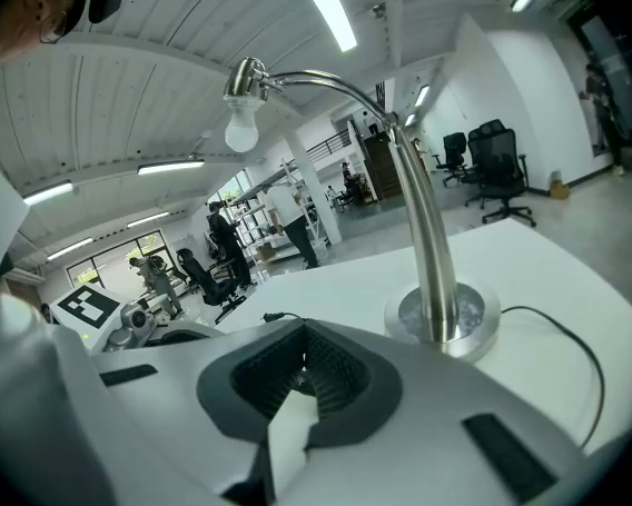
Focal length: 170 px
Estimate the distance that separates point x=297, y=266 and point x=298, y=267. [metres]
=> 0.11 m
Depth reading at point x=216, y=301? [metres]
=> 1.96 m
I'd like the distance from the camera to point x=346, y=294. [metres]
=> 0.36 m
How far into the scene is point x=207, y=142, counting from the camera? [metres]
=> 2.43 m
From the camera's point of view, which is nearer: point x=357, y=196 or point x=298, y=267?
=> point x=298, y=267
How far from point x=346, y=294 is point x=216, y=301? [metres]
=> 2.17 m
Estimate depth: point x=297, y=266. [metres]
=> 3.16 m
